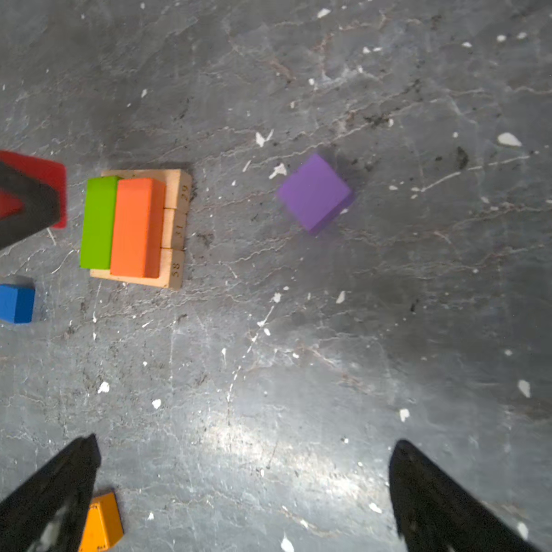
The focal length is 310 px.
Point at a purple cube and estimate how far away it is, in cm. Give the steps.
Pixel: (315, 194)
Edges: (295, 170), (335, 217)
Size in pixels = √((335 − 295)² + (217 − 170)²) = 62 px
Real size ≈ 3.2 cm
Depth = focal length × real size ÷ size in pixels = 310 × 3.2 ÷ 62 = 16.0 cm
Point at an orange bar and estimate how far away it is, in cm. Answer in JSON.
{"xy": [101, 523], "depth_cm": 21.4}
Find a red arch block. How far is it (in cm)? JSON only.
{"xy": [54, 173], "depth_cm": 14.8}
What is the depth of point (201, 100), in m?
0.217
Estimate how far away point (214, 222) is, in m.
0.206
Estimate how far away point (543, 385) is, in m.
0.132
